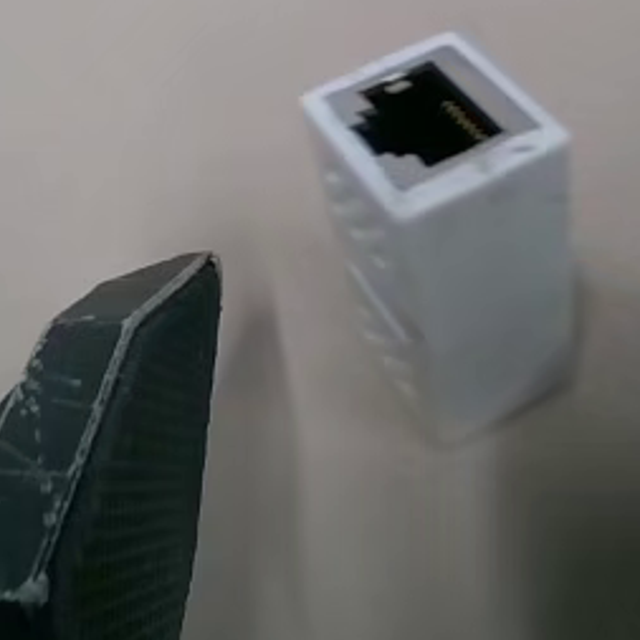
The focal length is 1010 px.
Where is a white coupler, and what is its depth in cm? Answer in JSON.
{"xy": [449, 231], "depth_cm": 8.7}
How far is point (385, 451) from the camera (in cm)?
10.5
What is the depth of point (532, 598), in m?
0.09
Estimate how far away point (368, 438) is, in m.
0.11
